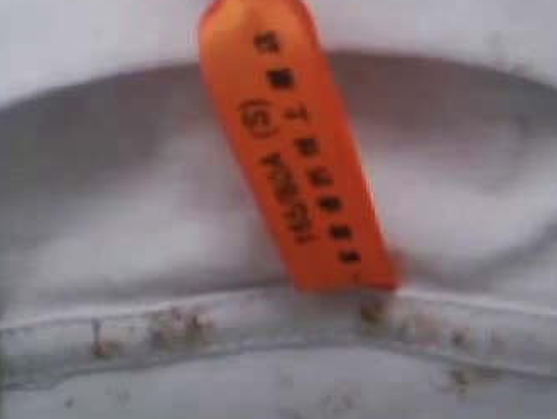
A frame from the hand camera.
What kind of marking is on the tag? Blurry black printed characters
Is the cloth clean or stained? Stained
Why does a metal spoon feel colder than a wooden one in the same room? Metal conducts heat away from your hand faster than wood does.
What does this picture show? A blurry close-up of an orange tag with black print attached to pale, stitched fabric that has brownish spots.
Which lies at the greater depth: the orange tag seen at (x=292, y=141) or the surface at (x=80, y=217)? The surface at (x=80, y=217).
